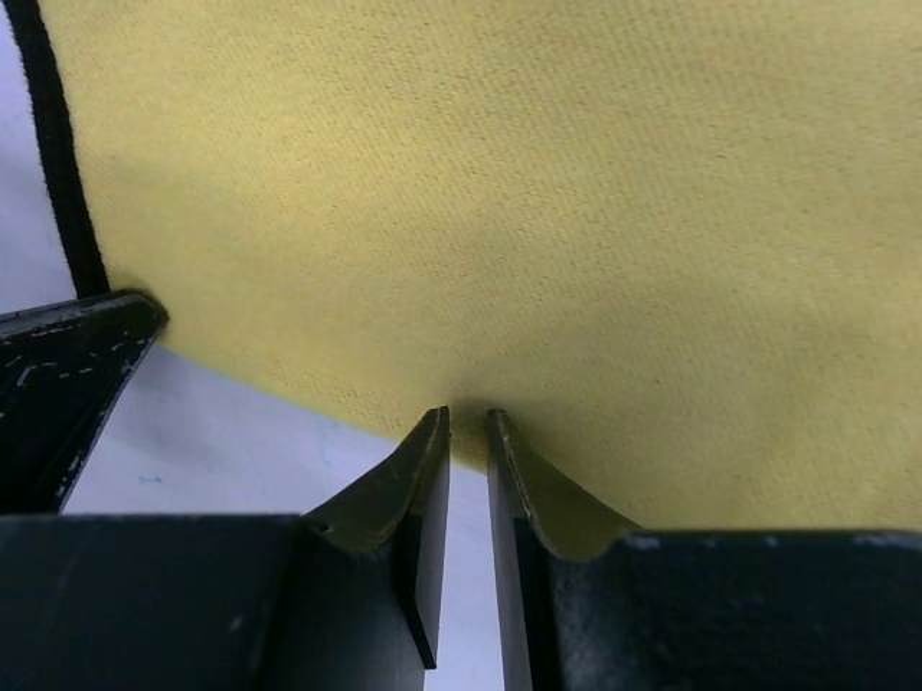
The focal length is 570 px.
Prompt: Would a rightward sideways sweep of the gripper, in the camera's view, be the direction that could clip the black edging located at (46,89)?
Response: no

Prompt: To push the black edging located at (46,89) off the farther of the photo's left and right edges, which side of it do I poke, right or left?
Response: left

